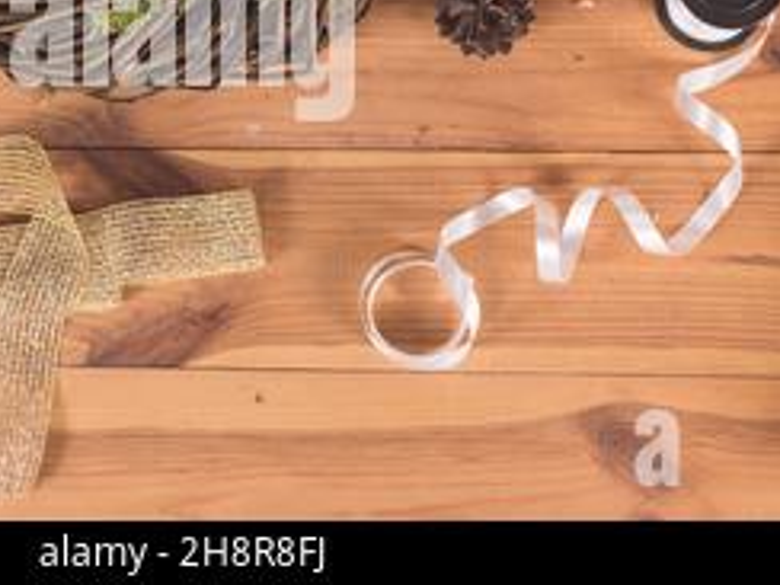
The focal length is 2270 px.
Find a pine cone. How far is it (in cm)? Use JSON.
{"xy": [484, 7], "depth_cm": 89.8}
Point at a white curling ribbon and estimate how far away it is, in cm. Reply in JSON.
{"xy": [570, 228], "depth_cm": 91.3}
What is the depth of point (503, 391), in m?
0.917
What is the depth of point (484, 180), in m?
0.922
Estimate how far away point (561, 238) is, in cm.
91.5
